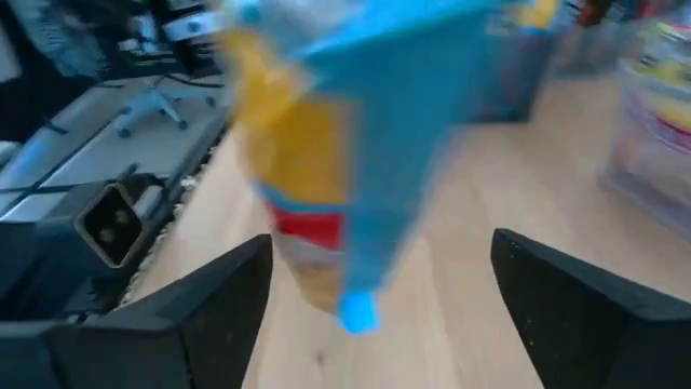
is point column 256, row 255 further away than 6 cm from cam Yes
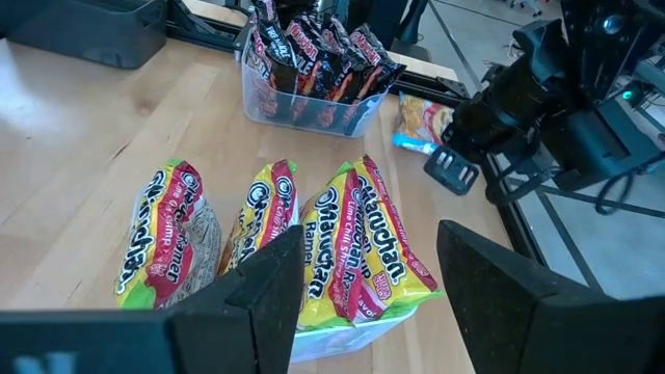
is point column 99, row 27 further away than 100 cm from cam No
